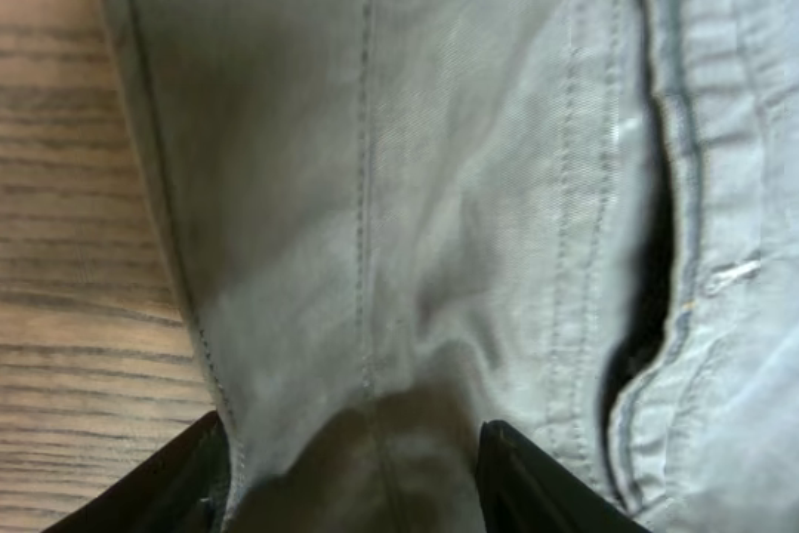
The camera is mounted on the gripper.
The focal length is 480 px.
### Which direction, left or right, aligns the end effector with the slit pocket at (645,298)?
right

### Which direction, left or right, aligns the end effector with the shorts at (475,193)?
right

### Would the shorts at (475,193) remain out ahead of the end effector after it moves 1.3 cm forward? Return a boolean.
true

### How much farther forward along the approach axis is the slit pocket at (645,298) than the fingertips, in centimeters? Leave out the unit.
3.2

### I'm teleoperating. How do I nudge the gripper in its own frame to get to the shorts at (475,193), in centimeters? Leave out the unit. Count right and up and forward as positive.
[2.6, 4.0, 3.2]

